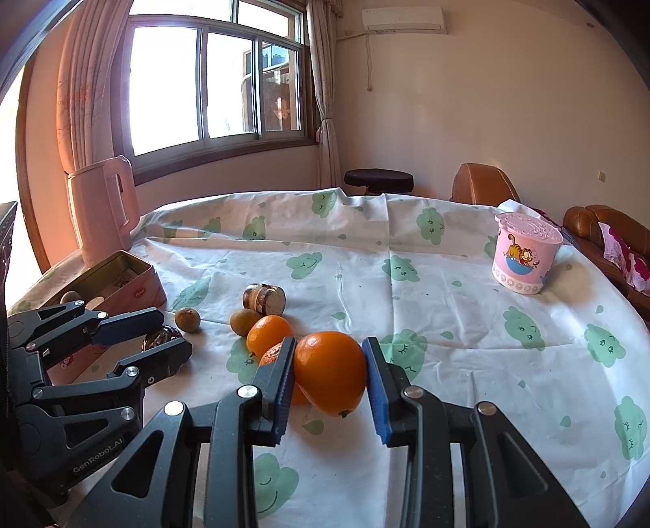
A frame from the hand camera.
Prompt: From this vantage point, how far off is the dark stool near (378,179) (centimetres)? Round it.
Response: The depth is 182 cm.

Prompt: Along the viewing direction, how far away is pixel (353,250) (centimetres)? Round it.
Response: It's 35 cm away.

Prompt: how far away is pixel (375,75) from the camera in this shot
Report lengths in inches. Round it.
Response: Pixel (375,75) sits about 70 in away.

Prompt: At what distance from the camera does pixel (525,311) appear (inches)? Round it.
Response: That's 9 in.

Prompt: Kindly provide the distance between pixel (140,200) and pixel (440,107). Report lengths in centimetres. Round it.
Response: Just about 240 cm.

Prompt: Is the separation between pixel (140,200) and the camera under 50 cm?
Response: No.

